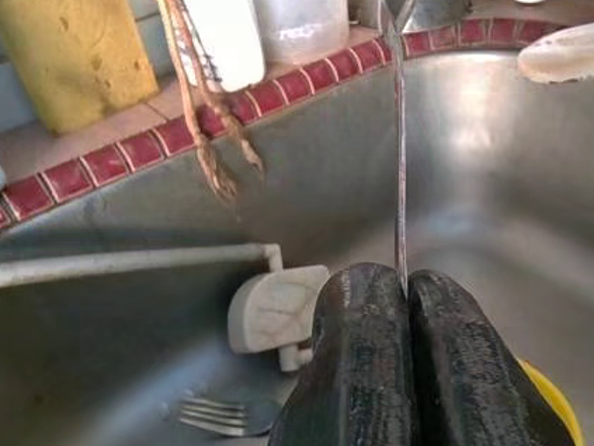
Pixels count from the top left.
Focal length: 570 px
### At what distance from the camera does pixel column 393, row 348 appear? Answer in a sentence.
The z-distance from the camera to pixel column 393, row 348 is 2.7 inches.

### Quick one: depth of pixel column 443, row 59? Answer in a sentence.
Pixel column 443, row 59 sits 14.9 inches from the camera.

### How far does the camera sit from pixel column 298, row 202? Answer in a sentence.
Measured from the camera, pixel column 298, row 202 is 14.7 inches away.

